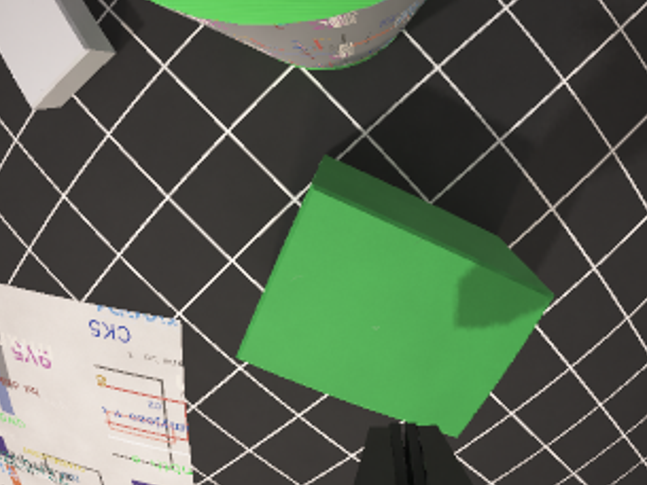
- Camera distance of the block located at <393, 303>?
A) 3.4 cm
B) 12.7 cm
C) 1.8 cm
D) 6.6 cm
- B) 12.7 cm
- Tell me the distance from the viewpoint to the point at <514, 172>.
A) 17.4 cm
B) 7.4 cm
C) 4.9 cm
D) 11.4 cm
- A) 17.4 cm
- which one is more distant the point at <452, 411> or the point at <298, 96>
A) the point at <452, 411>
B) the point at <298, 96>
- B) the point at <298, 96>
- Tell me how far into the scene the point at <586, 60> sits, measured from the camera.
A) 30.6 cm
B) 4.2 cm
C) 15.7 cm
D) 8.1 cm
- C) 15.7 cm
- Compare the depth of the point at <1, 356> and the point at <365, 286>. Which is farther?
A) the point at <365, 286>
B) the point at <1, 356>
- B) the point at <1, 356>
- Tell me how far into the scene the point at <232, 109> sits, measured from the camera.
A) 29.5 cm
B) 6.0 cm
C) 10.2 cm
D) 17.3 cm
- D) 17.3 cm
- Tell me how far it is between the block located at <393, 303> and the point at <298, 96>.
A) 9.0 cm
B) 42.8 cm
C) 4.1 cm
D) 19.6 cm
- A) 9.0 cm
